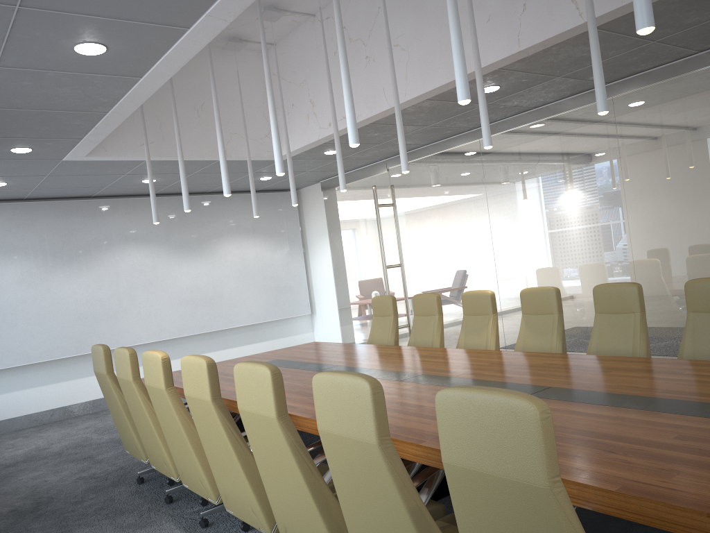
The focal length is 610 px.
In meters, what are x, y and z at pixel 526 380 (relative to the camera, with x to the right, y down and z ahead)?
(1.19, 0.79, 4.27)

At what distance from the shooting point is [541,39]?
16.8 feet

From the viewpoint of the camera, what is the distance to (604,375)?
4135 mm

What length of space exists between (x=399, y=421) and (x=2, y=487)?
505 cm

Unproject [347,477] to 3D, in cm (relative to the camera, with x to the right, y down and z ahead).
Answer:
(-3, 91, 267)

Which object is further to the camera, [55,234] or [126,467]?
[55,234]

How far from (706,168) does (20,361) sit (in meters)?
9.44

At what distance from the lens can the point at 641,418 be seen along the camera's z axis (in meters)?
3.09

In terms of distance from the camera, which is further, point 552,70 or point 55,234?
point 55,234

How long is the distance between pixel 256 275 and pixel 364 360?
6017mm

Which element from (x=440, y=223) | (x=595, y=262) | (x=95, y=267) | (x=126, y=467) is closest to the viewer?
(x=126, y=467)

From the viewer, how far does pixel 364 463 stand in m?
2.51

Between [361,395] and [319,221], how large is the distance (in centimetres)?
973

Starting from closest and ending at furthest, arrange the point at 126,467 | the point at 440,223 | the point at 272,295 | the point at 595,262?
the point at 126,467 → the point at 595,262 → the point at 440,223 → the point at 272,295

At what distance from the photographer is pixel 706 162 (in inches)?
245

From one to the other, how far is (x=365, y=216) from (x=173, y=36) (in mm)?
6882

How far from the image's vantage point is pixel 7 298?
9.23 metres

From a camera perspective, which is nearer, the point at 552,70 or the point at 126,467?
the point at 552,70

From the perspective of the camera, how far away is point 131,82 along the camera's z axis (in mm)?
4885

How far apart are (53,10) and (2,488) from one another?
515cm

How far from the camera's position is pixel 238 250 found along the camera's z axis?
11.5m

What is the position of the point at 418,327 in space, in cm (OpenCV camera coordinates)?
(75, 72, 726)

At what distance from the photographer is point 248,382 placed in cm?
323
